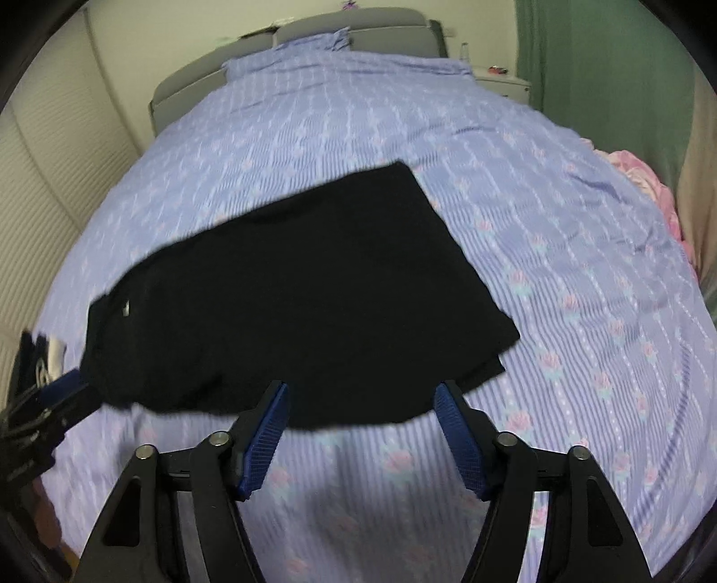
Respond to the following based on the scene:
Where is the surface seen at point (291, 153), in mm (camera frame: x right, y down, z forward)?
(-125, -276, 426)

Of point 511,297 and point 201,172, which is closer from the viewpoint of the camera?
point 511,297

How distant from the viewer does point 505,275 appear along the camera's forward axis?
0.794ft

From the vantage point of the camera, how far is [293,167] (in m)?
0.39

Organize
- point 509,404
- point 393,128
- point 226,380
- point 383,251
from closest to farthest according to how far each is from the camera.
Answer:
point 509,404 → point 226,380 → point 383,251 → point 393,128

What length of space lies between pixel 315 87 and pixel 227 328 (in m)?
1.02

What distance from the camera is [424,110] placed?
46.3cm

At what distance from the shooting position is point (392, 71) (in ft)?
2.71

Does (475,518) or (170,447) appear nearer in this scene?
(475,518)

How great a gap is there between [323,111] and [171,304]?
1.840 feet

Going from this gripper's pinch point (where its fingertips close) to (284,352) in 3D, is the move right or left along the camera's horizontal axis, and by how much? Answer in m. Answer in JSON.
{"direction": "left", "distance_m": 0.067}

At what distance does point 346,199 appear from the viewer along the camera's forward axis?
0.31m

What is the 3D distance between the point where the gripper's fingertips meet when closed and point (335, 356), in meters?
0.09

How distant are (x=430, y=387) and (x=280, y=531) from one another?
0.16m

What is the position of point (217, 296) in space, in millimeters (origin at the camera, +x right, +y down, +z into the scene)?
(-156, -11, 270)

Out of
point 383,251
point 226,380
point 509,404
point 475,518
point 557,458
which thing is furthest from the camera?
point 383,251

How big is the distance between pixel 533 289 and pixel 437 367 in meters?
0.13

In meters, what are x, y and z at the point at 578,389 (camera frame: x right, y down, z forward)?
(0.190, 0.072, 0.175)

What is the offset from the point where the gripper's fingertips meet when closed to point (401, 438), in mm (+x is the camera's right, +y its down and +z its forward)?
(28, 58, 50)

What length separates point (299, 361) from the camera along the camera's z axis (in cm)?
22.0

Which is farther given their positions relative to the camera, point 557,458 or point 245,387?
point 245,387

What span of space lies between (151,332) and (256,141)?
0.46 m

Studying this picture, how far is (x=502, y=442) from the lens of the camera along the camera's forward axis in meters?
0.07

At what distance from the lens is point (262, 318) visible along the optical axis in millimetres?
248

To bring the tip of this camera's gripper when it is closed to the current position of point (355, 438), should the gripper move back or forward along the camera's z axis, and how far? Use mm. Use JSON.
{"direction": "forward", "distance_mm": 54}

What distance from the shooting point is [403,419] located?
0.19 meters

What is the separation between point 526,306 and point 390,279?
0.438 feet
